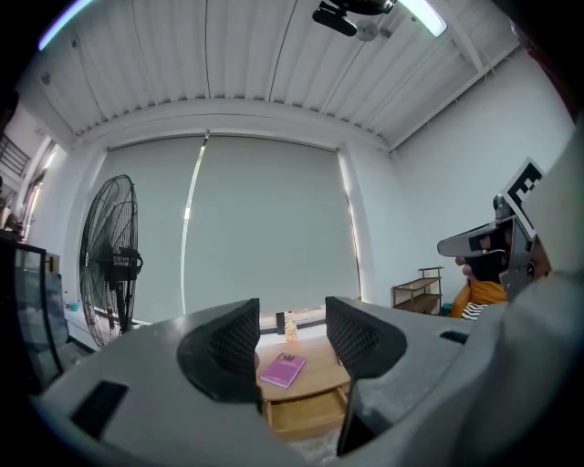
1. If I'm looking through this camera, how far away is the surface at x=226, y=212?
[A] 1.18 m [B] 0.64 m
A
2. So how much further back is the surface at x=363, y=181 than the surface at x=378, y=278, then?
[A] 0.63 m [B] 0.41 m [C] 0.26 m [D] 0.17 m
C
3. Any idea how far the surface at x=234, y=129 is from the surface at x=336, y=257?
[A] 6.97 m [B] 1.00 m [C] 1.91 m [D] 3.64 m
C
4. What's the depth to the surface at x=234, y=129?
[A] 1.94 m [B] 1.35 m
B
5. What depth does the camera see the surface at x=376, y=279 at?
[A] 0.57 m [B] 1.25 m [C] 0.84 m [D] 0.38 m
B
